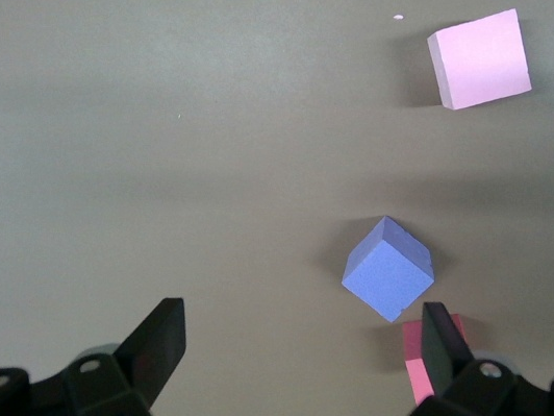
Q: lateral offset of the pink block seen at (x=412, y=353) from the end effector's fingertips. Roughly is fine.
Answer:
9 cm to the right
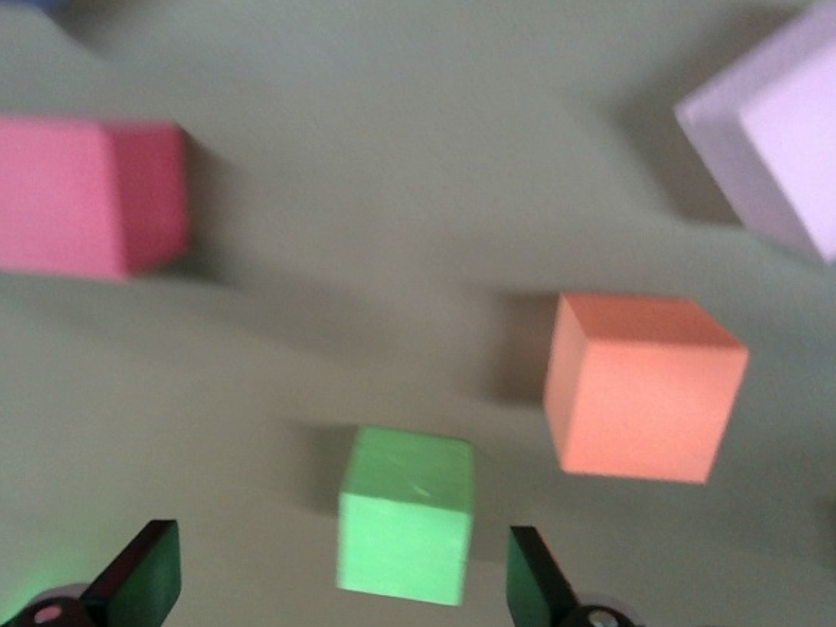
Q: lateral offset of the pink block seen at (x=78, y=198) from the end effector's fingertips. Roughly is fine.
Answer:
11 cm to the left
